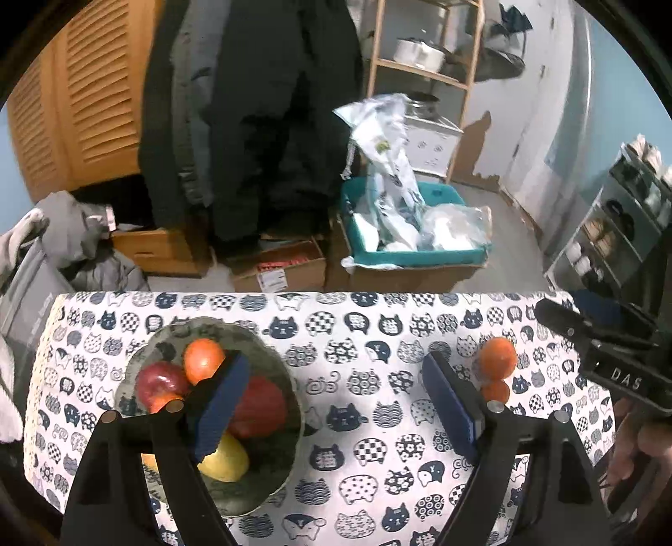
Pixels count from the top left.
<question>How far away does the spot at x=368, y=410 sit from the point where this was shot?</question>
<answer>Looks like 0.275 meters.</answer>
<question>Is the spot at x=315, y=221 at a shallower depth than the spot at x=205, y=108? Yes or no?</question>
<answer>No.</answer>
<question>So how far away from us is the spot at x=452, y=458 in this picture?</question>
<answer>Somewhere near 0.249 meters.</answer>
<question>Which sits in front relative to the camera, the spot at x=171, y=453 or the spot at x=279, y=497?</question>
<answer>Looks like the spot at x=171, y=453.</answer>
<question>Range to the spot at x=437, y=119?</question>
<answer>It's 0.658 meters away.</answer>
